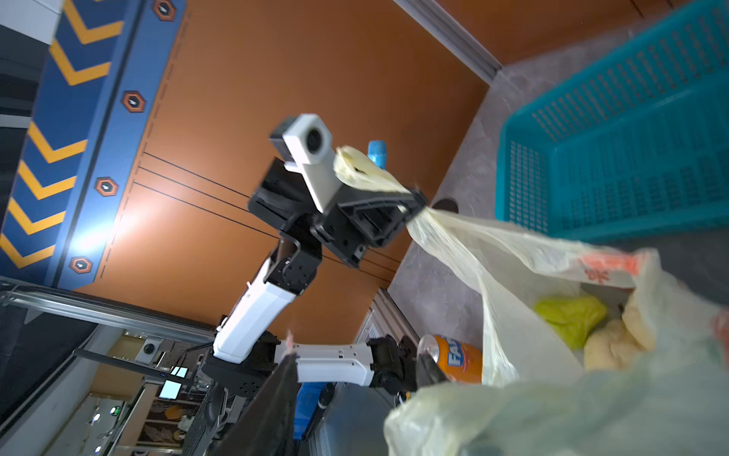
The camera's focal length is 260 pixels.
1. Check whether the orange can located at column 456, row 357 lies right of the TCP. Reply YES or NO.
YES.
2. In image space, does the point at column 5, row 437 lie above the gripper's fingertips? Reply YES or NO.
NO.
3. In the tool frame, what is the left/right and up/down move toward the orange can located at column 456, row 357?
17.0 centimeters to the right, 30.0 centimeters down.
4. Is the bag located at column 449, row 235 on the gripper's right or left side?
Right.
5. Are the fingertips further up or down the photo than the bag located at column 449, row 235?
Down.
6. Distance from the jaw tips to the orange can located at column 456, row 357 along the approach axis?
23.6 centimeters.
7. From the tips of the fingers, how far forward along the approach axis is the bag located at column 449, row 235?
12.7 centimeters.
